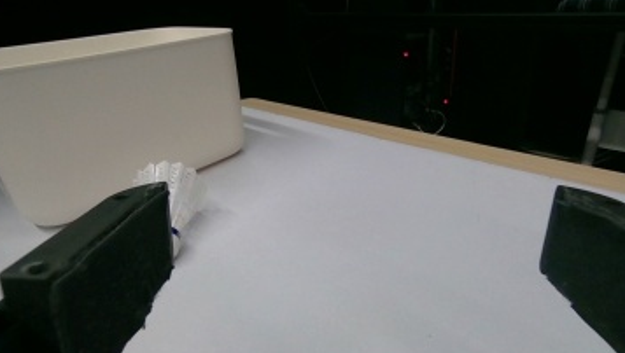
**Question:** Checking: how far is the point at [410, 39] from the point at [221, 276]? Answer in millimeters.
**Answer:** I'd say 1413 mm.

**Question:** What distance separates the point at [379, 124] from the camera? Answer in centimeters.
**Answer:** Around 57.7 cm.

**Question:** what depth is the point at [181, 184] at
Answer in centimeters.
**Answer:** Looks like 32.5 cm.

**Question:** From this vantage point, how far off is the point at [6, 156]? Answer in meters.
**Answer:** Looks like 0.308 m.

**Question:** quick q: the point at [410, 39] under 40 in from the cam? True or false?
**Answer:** false

